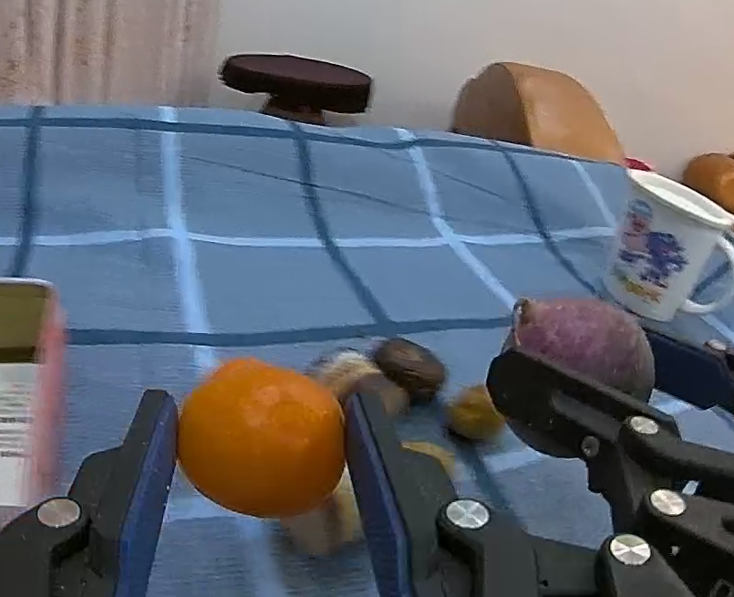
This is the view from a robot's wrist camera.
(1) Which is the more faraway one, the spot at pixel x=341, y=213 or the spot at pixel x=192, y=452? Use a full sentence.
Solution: Out of the spot at pixel x=341, y=213 and the spot at pixel x=192, y=452, the one further from the camera is the spot at pixel x=341, y=213.
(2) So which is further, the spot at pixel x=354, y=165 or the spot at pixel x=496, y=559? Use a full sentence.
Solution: Between the spot at pixel x=496, y=559 and the spot at pixel x=354, y=165, the one that lies farther from the camera is the spot at pixel x=354, y=165.
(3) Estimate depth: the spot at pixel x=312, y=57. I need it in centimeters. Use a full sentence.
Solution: Looking through the camera, the spot at pixel x=312, y=57 is about 246.7 centimeters away.
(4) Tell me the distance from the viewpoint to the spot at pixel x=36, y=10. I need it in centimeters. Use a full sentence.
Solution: Measured from the camera, the spot at pixel x=36, y=10 is 114.4 centimeters away.
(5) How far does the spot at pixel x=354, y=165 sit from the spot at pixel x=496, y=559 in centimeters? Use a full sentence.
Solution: The vector from the spot at pixel x=496, y=559 to the spot at pixel x=354, y=165 has a length of 40.0 centimeters.
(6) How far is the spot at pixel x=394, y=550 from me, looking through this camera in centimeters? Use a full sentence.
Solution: The range from the camera to the spot at pixel x=394, y=550 is 7.9 centimeters.
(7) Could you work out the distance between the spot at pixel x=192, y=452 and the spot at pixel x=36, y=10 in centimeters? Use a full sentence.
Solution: Taking depth into account, the spot at pixel x=192, y=452 and the spot at pixel x=36, y=10 are 153.2 centimeters apart.
